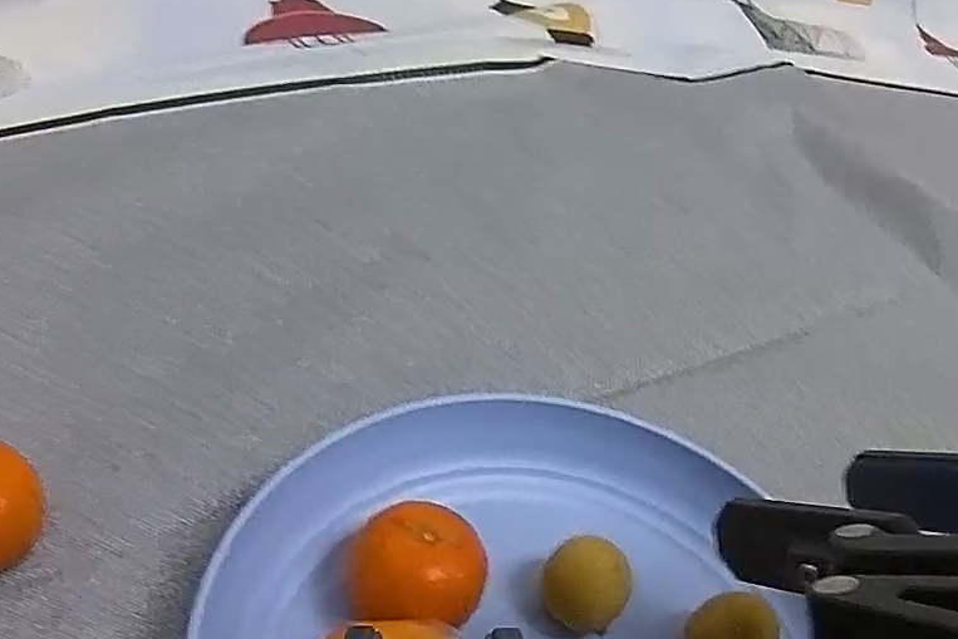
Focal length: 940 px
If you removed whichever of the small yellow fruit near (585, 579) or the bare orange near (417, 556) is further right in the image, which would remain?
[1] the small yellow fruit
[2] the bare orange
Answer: 2
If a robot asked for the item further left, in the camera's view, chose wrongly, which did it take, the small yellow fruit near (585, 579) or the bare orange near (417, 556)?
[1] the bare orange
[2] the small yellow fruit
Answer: 2
